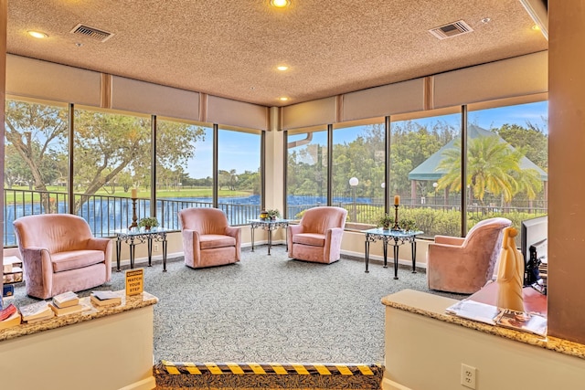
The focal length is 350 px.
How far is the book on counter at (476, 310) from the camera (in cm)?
188.8
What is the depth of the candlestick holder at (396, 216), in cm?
517.2
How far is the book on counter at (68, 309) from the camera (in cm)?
189.4
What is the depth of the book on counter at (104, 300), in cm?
205.3
